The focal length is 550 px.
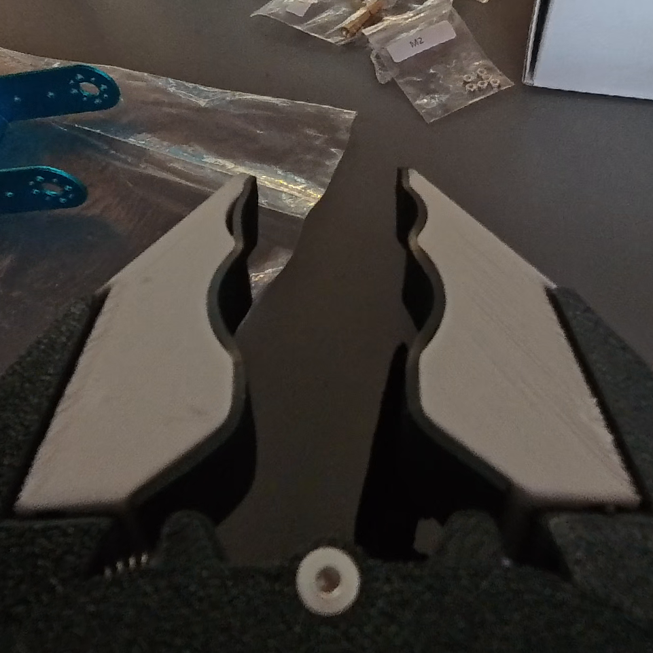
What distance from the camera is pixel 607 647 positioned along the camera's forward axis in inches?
2.07

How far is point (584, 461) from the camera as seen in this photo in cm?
7.0

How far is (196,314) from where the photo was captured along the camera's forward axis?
0.294 feet

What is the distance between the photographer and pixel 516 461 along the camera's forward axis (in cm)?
7.0

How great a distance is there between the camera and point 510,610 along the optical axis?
0.055 metres

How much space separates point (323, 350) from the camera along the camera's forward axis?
7.13 inches

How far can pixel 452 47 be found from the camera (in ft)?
0.723

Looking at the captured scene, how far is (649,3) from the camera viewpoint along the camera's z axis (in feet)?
0.534

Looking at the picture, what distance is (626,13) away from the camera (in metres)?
0.168
